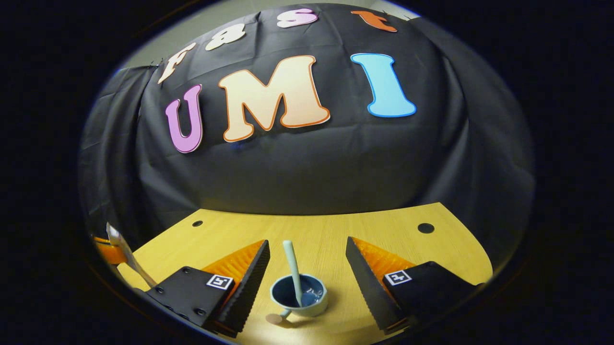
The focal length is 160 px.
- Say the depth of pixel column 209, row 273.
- 6.4 centimeters, roughly.
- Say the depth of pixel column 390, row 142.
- 40.4 centimeters, roughly.
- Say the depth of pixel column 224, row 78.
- 38.2 centimeters, roughly.
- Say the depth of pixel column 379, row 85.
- 34.9 centimeters, roughly.
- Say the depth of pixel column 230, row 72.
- 37.6 centimeters, roughly.
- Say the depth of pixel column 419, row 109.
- 34.9 centimeters, roughly.
